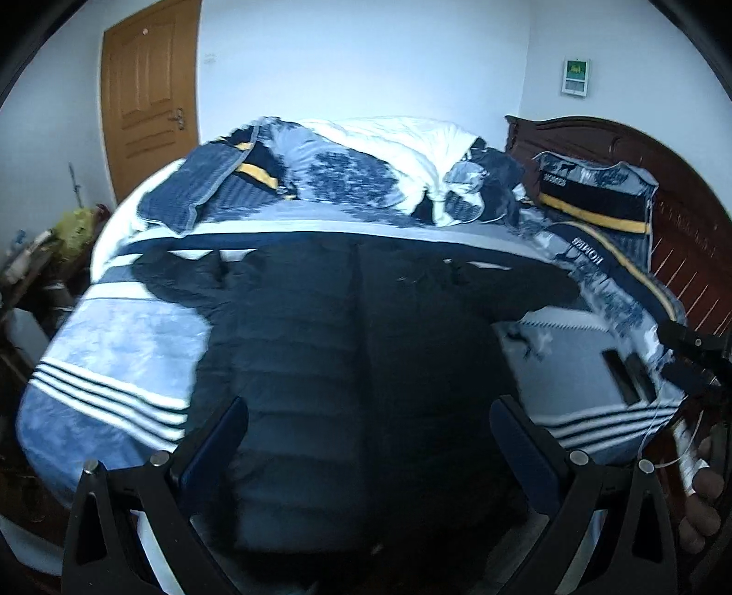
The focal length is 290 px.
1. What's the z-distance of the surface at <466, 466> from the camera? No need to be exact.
12 inches
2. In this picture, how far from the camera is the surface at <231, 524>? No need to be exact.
9 inches
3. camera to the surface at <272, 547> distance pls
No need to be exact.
9 inches
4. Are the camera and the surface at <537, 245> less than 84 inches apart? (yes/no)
yes
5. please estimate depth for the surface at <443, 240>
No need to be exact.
33 inches
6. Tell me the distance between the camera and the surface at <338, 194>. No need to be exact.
39 inches
